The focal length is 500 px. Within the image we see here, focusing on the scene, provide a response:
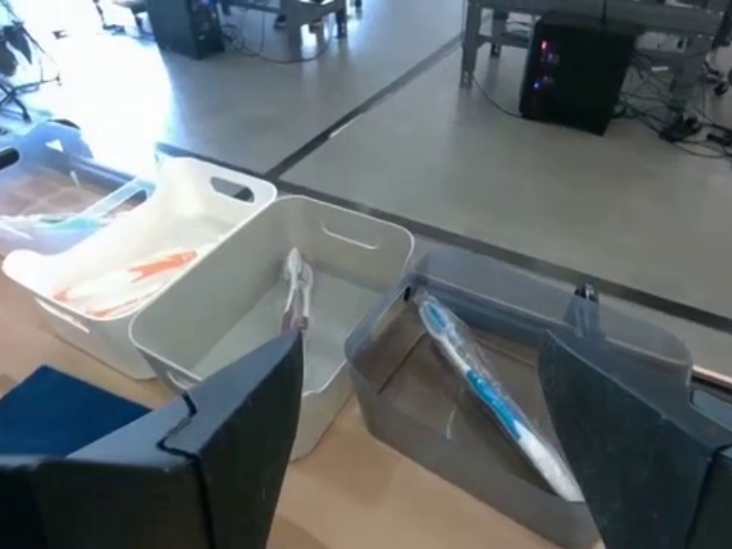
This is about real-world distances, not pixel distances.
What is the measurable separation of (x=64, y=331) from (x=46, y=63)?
10.876 ft

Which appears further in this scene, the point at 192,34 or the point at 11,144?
the point at 192,34

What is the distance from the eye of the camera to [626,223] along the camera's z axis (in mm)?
1949

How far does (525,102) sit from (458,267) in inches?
99.55

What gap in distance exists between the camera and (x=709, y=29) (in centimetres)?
226.1

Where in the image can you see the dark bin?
[513,456]

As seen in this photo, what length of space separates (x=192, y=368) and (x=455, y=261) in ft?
0.743

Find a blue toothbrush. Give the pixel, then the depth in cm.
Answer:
[488,380], 35.5 cm

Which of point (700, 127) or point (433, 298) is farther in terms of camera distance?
point (700, 127)

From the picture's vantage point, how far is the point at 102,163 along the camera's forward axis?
573mm

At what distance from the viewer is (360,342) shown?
13.36 inches

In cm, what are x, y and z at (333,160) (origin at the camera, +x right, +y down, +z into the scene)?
(-15.1, -52.9, 231.3)

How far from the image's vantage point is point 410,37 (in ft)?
11.560

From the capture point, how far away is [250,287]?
1.457 ft

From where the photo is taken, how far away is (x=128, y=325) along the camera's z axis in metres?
0.348

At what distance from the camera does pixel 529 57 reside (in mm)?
2459

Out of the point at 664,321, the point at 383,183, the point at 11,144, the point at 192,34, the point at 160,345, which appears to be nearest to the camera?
the point at 160,345

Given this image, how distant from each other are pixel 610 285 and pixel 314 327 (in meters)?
1.535

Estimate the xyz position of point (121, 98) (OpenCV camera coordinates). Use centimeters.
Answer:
(-138.4, -99.8, 284.1)
